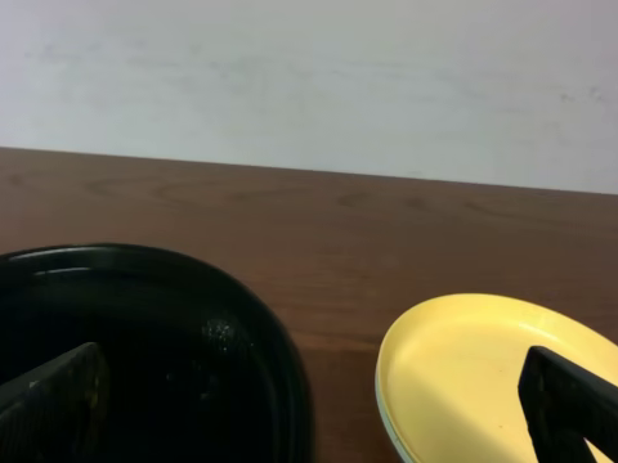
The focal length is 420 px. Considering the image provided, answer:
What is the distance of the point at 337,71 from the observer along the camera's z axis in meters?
0.53

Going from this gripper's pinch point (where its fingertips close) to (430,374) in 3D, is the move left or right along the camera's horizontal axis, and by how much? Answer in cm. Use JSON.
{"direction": "right", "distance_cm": 8.8}

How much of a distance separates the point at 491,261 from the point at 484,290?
0.05m

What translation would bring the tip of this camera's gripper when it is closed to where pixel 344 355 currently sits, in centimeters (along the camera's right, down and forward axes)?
(2.7, 6.0, 22.3)

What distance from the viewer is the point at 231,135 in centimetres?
58.8

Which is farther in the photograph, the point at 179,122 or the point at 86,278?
the point at 179,122

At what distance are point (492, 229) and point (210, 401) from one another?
0.37 metres

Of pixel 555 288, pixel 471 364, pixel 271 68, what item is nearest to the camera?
pixel 471 364

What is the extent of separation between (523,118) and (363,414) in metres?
0.46

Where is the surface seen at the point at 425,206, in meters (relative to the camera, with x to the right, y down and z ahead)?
(0.148, -0.032, 0.531)

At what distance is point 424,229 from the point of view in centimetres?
48.4

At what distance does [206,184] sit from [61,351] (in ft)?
0.98

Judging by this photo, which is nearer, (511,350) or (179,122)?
(511,350)

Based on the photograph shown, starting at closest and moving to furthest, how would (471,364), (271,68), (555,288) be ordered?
(471,364)
(555,288)
(271,68)

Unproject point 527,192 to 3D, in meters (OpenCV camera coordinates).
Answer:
(0.307, -0.055, 0.584)

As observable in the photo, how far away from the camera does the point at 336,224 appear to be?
0.48m

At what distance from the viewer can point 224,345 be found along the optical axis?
31.4 centimetres

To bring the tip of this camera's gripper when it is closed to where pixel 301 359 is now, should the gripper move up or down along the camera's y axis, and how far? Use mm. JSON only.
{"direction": "down", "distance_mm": 61}

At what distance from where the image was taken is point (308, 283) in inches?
15.39

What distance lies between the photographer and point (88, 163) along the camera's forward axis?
23.52 inches

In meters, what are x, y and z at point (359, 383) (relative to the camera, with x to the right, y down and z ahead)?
(0.036, 0.108, 0.297)

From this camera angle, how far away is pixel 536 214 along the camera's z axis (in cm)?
52.9

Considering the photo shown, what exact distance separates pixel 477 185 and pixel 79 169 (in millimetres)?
560

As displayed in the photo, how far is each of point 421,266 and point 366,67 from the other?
269mm

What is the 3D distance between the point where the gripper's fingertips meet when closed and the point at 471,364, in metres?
0.25

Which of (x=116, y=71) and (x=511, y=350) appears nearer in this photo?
(x=511, y=350)

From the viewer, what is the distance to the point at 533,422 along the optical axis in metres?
0.09
